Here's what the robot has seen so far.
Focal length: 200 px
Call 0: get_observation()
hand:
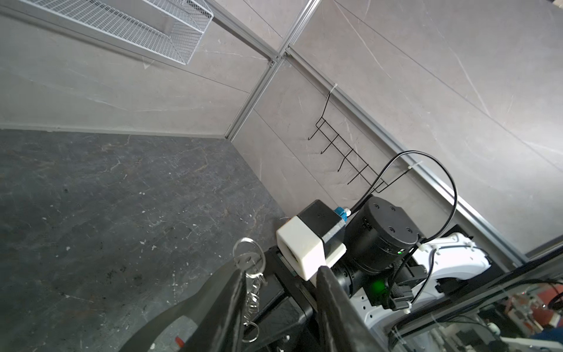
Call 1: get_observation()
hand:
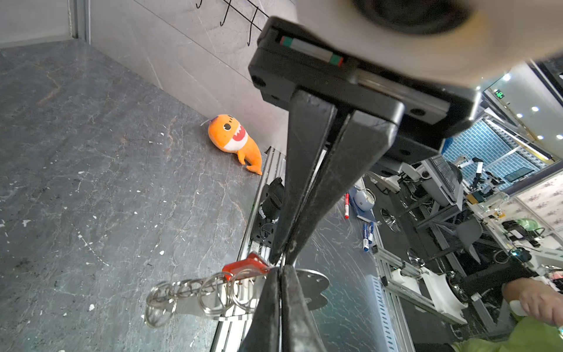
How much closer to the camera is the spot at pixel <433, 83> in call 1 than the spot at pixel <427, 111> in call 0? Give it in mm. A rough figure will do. 548 millimeters
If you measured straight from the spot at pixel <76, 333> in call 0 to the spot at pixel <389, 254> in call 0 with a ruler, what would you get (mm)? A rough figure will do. 449 millimeters
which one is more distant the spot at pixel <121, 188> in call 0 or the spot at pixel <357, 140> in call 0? the spot at pixel <357, 140> in call 0
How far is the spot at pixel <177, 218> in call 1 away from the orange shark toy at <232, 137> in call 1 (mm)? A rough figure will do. 273 millimeters
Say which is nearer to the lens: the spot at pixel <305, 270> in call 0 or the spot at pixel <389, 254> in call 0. the spot at pixel <305, 270> in call 0
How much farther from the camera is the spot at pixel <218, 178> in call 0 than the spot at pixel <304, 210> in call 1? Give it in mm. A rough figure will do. 638 millimeters
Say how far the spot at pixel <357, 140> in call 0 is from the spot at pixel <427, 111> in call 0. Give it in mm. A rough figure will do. 223 millimeters
